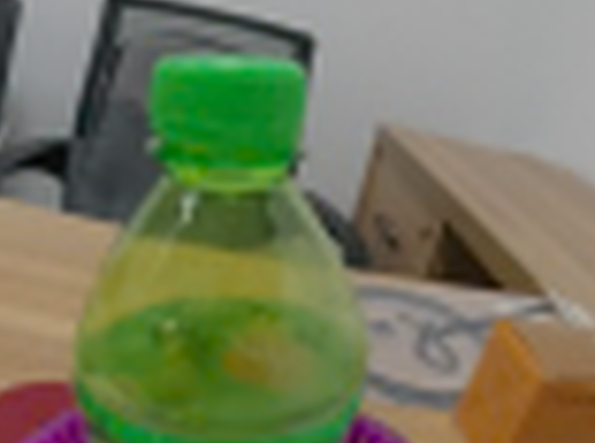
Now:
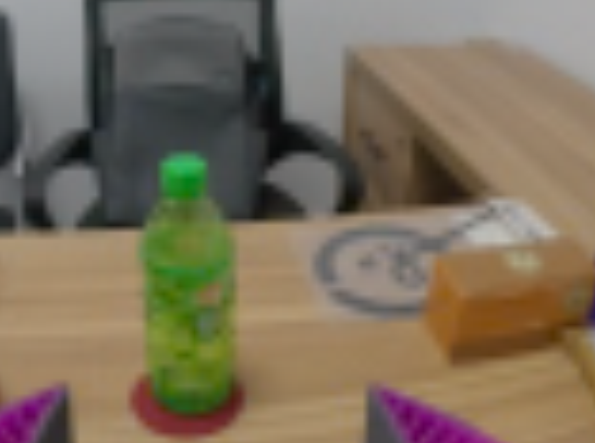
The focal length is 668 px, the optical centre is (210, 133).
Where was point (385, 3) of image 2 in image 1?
[427, 98]
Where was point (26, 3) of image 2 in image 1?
[41, 4]
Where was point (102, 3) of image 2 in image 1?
[124, 8]
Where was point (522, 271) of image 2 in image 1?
out of view
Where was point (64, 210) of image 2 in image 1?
hidden
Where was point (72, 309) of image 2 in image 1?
out of view
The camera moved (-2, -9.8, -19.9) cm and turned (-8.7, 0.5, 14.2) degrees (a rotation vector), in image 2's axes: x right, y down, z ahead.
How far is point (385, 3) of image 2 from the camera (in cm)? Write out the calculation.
Match in image 1: (427, 98)
Lens distortion: too large to triangulate
Estimated depth ≈ 176.7 cm
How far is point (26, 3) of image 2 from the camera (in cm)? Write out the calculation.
Match in image 1: (41, 4)
Lens distortion: too large to triangulate
Estimated depth ≈ 166.7 cm
